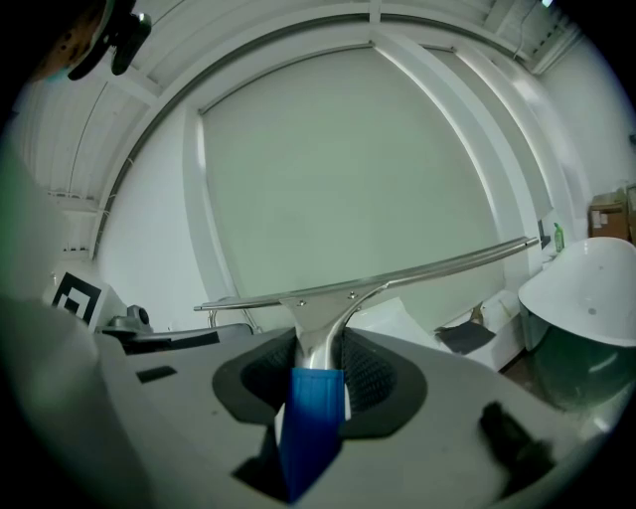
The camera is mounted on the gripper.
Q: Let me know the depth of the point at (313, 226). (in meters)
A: Approx. 0.731 m.
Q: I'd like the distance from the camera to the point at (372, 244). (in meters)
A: Approx. 0.696 m.
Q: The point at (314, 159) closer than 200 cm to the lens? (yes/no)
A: Yes.
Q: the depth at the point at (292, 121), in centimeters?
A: Approx. 71.9 cm.
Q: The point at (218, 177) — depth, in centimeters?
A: Approx. 80.1 cm.
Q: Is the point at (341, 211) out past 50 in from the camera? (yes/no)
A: No.
